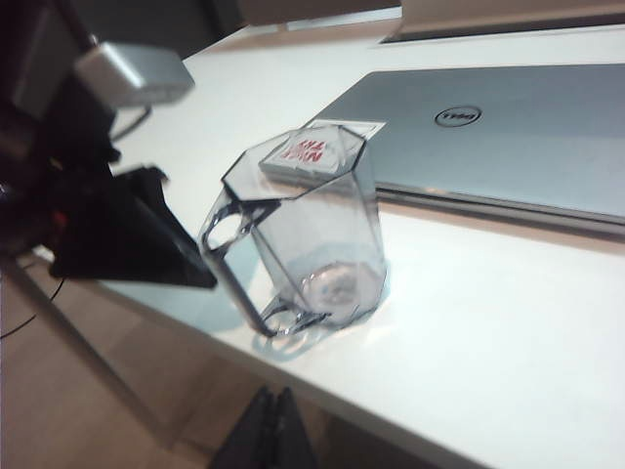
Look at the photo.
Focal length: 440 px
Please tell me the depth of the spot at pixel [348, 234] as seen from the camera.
The camera is separated from the spot at pixel [348, 234] by 9.3 in.
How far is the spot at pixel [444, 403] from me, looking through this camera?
In this image, the depth of the spot at pixel [444, 403] is roughly 8.5 in.
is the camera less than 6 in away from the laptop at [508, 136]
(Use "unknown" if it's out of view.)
no
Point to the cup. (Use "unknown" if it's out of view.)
[308, 234]
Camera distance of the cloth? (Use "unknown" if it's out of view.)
unknown
